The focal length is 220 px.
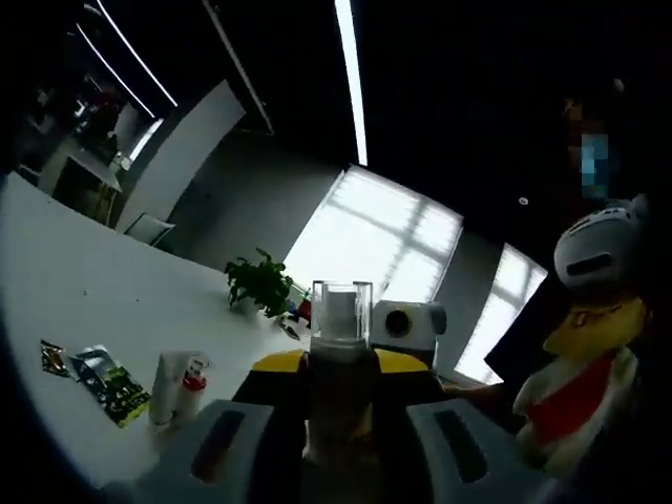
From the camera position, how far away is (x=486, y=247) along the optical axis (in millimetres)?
2475

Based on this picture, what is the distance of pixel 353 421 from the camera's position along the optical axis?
0.324 feet

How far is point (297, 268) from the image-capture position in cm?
271.4

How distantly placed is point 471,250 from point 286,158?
295.1 cm

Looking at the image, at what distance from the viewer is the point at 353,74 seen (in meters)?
1.36

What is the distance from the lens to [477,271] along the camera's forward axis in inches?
95.13

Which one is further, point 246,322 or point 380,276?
point 380,276

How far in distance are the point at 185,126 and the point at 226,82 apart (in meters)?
0.81

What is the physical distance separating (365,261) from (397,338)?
246.8 centimetres

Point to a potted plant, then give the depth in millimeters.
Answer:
(260,282), 1017 millimeters

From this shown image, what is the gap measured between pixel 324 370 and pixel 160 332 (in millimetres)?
593

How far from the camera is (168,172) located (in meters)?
2.06

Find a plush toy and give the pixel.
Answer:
[583,357]

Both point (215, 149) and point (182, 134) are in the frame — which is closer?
point (182, 134)

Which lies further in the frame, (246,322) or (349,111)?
(349,111)

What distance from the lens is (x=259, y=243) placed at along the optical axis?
9.131ft

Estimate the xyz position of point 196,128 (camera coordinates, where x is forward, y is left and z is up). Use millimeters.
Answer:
(2085, 1850, 1580)

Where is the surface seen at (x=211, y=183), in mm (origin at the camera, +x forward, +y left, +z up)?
(3096, 2130, 1125)

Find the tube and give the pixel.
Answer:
(166, 386)

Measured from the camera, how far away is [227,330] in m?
0.75
